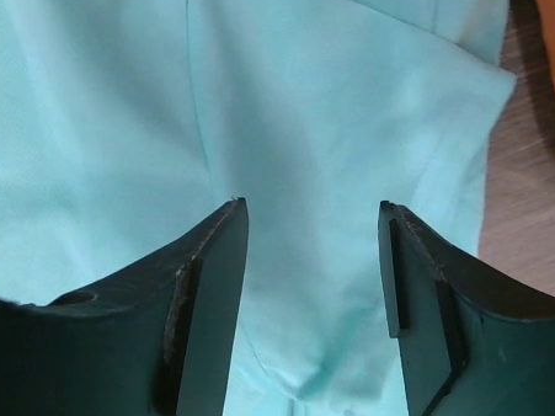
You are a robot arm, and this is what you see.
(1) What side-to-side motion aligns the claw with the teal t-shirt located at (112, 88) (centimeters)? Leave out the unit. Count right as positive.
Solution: -8.4
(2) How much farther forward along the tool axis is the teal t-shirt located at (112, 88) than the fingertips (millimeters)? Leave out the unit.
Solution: 66
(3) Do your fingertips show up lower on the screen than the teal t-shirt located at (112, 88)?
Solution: yes
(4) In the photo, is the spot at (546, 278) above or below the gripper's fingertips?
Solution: below
